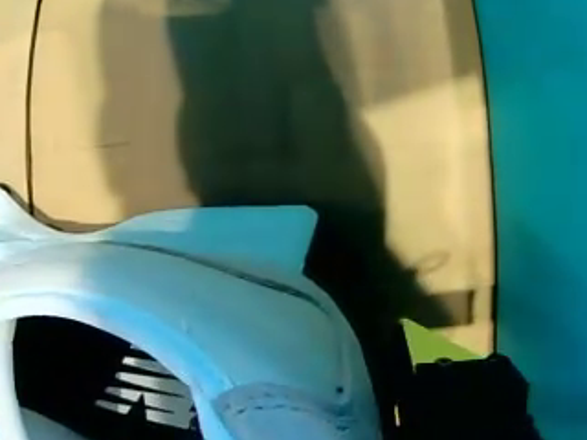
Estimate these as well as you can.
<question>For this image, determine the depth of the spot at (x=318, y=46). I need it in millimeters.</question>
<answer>138 mm</answer>
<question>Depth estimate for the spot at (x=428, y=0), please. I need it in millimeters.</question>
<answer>132 mm</answer>
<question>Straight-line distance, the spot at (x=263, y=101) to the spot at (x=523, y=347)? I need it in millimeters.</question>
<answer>137 mm</answer>
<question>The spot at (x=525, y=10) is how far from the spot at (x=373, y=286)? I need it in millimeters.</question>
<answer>116 mm</answer>
